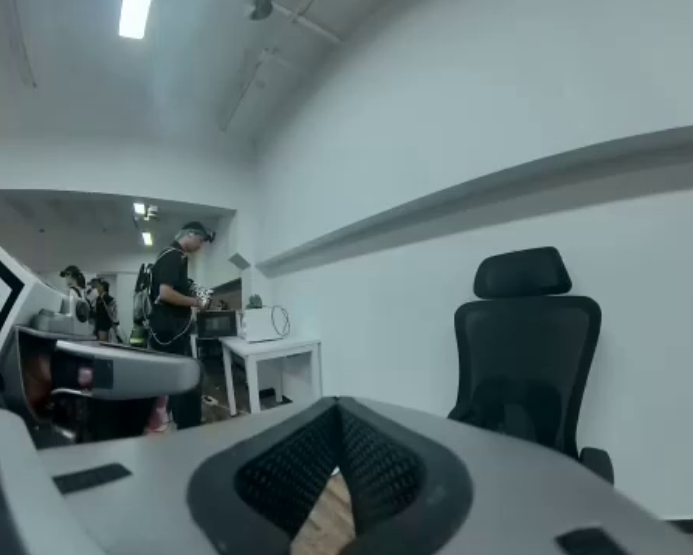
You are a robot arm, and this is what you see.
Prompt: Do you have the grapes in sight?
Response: nope

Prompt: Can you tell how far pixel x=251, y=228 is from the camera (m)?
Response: approximately 2.25 meters

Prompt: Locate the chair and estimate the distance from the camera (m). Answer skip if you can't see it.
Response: x=527, y=357, 0.64 meters

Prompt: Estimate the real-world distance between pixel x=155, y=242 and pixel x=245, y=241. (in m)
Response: approximately 3.73 meters

